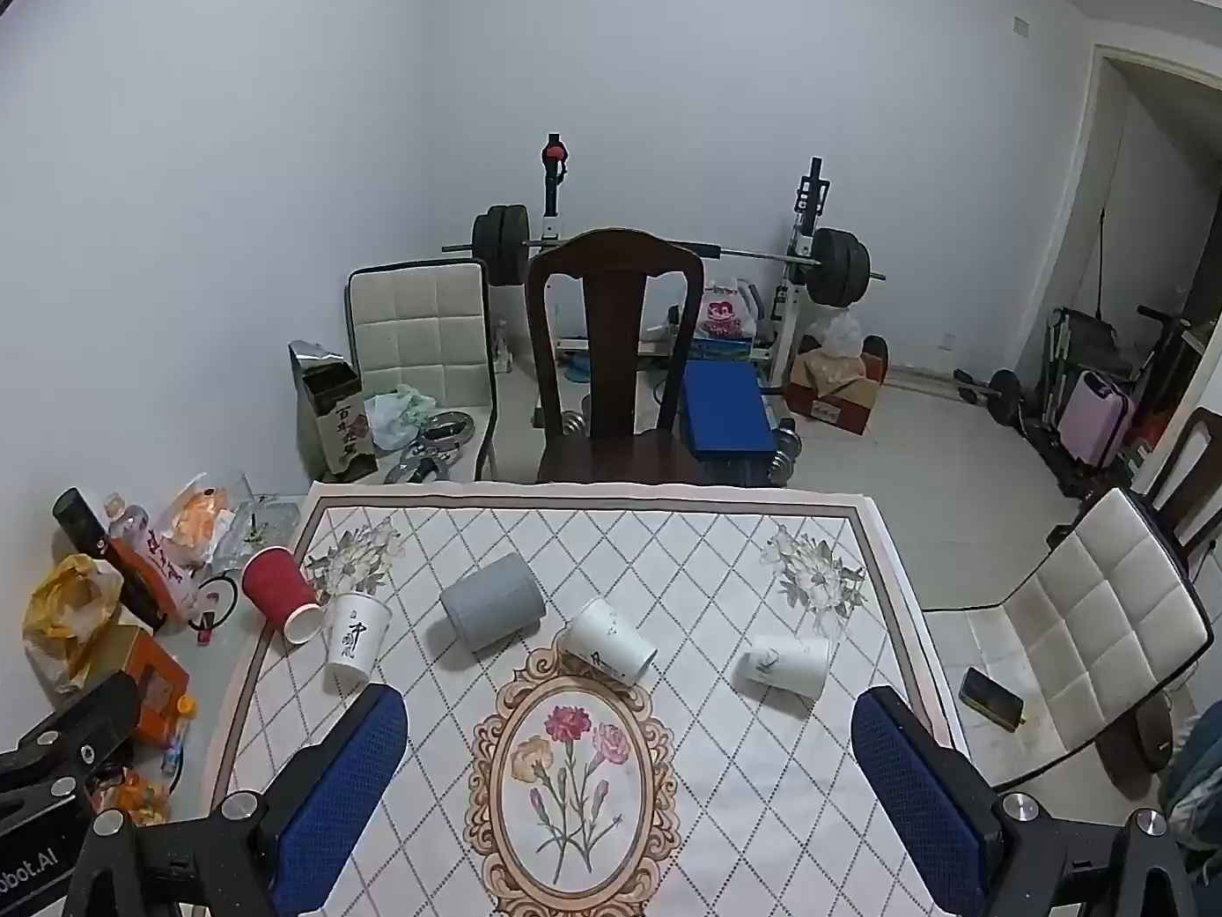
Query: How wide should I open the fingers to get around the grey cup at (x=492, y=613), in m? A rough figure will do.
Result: 0.11 meters
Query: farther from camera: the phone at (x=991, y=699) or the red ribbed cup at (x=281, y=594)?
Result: the phone
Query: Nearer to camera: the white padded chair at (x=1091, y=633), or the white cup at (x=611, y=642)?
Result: the white cup
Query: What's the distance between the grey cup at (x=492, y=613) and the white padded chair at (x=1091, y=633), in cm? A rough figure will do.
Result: 113 centimeters
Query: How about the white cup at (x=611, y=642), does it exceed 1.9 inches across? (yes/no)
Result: yes
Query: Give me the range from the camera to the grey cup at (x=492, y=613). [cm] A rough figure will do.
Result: 59 centimeters
